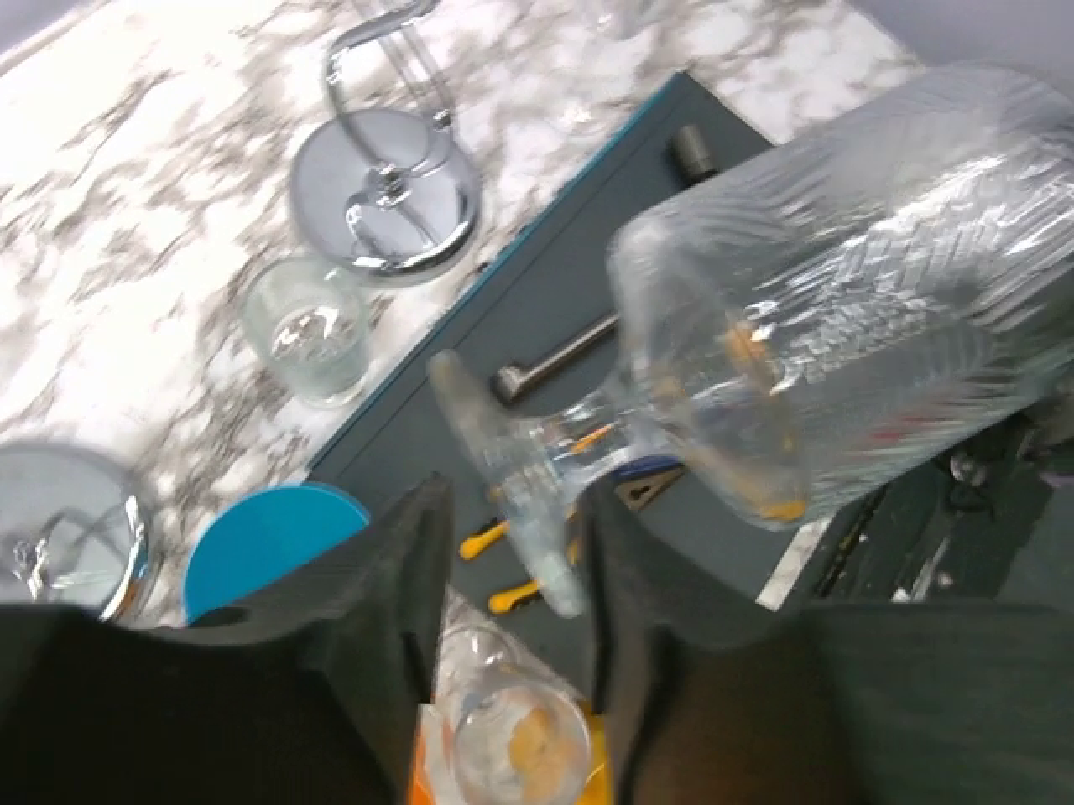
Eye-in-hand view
For the small tumbler near (x=304, y=309), the width is 70 mm.
Checking the blue cup against the small tumbler near (x=304, y=309), the farther from the camera turns out to be the small tumbler.
